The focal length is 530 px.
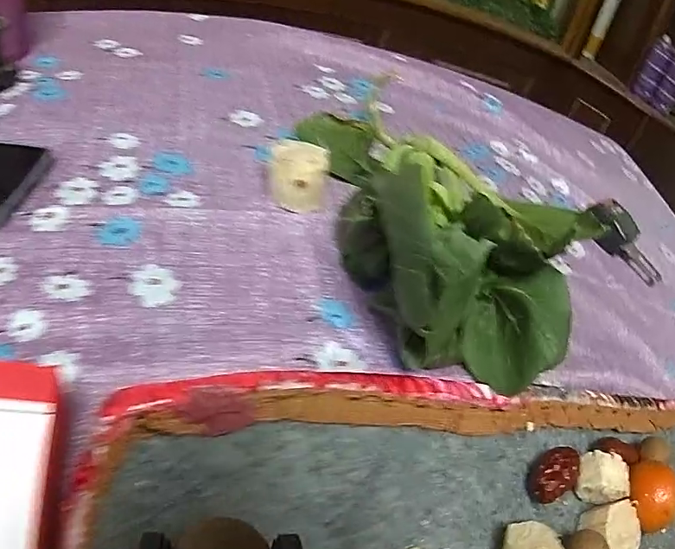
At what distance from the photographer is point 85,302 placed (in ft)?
0.709

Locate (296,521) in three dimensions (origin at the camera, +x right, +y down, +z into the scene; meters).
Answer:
(-0.012, 0.082, 0.164)

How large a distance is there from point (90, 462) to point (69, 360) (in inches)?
2.02

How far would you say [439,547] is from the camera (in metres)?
0.175

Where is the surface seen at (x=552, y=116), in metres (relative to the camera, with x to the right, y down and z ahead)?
(0.268, -0.205, 0.602)

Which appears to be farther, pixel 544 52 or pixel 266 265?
pixel 544 52

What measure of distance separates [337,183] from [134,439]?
21.7cm

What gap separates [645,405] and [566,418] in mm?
76

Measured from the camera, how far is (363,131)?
1.238 feet

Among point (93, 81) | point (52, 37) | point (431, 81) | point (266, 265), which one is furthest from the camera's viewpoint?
point (431, 81)

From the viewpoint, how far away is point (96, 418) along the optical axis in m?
0.171

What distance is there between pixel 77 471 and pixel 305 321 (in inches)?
4.82

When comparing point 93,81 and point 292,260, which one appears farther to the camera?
point 93,81

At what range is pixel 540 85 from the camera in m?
1.343

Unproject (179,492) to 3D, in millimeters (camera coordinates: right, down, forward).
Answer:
(-50, 70, 156)

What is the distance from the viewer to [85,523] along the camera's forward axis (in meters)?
0.138

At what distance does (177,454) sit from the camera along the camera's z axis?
6.54 inches

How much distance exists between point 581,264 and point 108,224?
12.68 inches

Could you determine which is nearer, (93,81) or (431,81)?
(93,81)

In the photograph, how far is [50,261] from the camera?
22.8 cm

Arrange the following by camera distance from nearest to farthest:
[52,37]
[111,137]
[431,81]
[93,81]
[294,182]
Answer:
[294,182] < [111,137] < [93,81] < [52,37] < [431,81]

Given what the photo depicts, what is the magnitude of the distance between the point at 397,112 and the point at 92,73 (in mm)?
259

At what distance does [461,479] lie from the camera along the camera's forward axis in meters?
0.198
